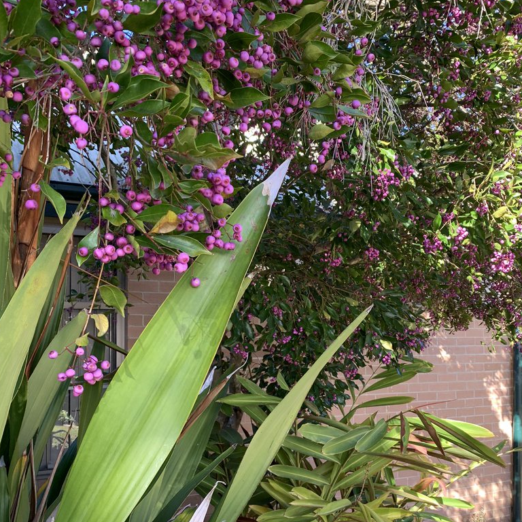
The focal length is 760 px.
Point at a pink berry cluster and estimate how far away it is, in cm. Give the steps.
Position in the image: (86, 369)
Edges: (49, 358), (104, 374)
Size in pixels = √((104 − 49)² + (374 − 358)²) = 57 px
True size ≈ 8.1 cm
Depth = focal length × true size ÷ size in pixels = 760 × 8.1 ÷ 57 = 108.0 cm
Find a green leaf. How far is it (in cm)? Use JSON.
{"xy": [263, 453], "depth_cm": 126.3}
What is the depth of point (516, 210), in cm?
244.1
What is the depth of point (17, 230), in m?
1.235
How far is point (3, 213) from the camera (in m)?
1.236
